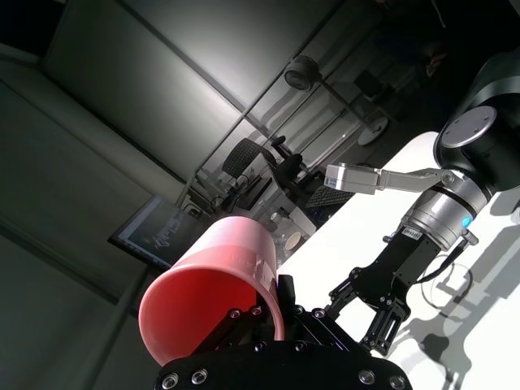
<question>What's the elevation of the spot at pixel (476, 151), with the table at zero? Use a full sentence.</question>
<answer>The spot at pixel (476, 151) is 134 mm above the table.</answer>
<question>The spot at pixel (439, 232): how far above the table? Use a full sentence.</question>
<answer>The spot at pixel (439, 232) is 112 mm above the table.</answer>
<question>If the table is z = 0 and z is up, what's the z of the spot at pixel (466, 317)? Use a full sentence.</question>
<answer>Measured up from the table, the spot at pixel (466, 317) is at 0 mm.</answer>
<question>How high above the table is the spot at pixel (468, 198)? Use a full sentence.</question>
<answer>The spot at pixel (468, 198) is 112 mm above the table.</answer>
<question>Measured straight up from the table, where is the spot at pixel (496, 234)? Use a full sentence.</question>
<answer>Relative to the table, the height of the spot at pixel (496, 234) is 0 mm.</answer>
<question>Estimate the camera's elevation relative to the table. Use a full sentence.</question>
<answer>The camera is 349 mm above the table.</answer>
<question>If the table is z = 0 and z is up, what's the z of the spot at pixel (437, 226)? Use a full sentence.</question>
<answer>Measured up from the table, the spot at pixel (437, 226) is at 117 mm.</answer>
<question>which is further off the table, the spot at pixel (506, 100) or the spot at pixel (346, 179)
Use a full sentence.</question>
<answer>Of the spot at pixel (506, 100) and the spot at pixel (346, 179), the spot at pixel (346, 179) is higher.</answer>
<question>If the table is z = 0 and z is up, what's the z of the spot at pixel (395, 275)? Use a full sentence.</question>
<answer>Measured up from the table, the spot at pixel (395, 275) is at 119 mm.</answer>
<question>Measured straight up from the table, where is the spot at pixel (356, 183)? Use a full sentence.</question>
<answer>Measured up from the table, the spot at pixel (356, 183) is at 217 mm.</answer>
